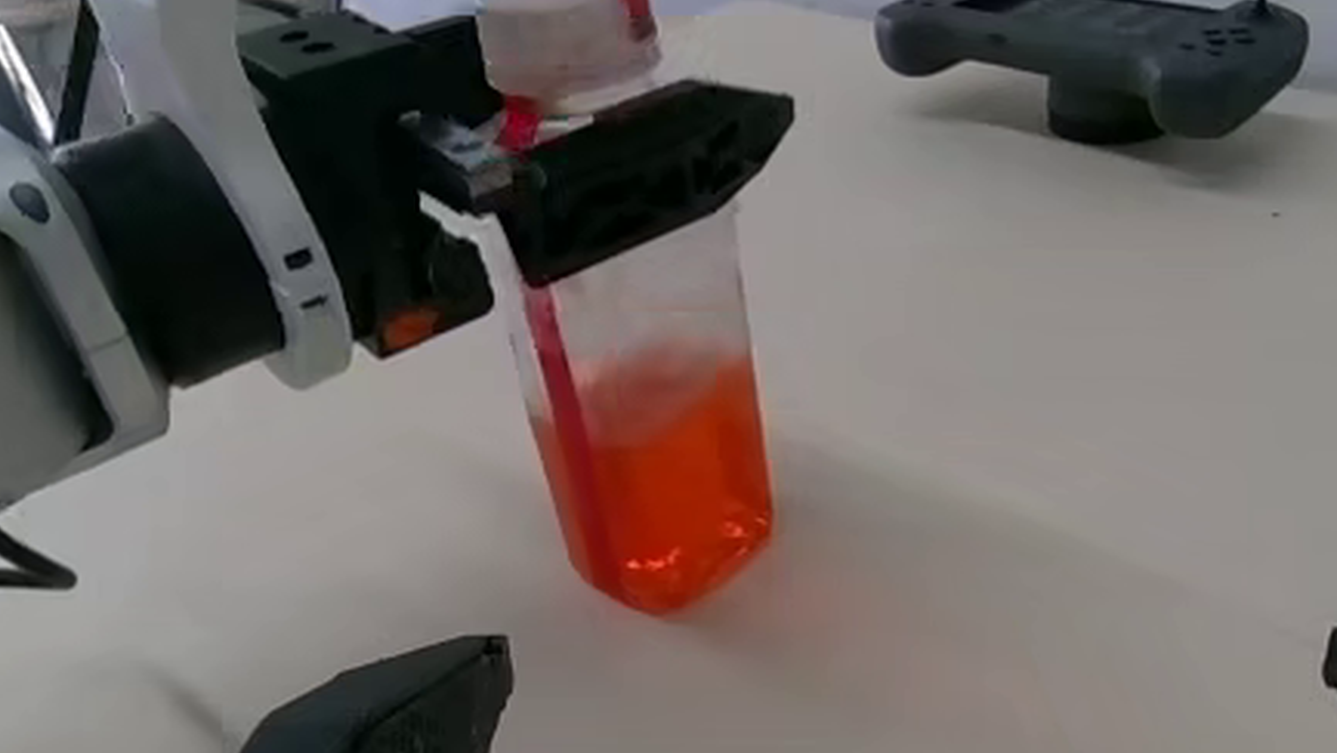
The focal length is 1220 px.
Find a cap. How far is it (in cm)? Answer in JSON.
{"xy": [557, 32], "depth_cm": 26.3}
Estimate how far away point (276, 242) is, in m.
0.242
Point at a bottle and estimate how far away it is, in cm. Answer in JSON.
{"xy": [634, 350], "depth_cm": 30.2}
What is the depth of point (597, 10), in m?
0.266
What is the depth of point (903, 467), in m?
0.389
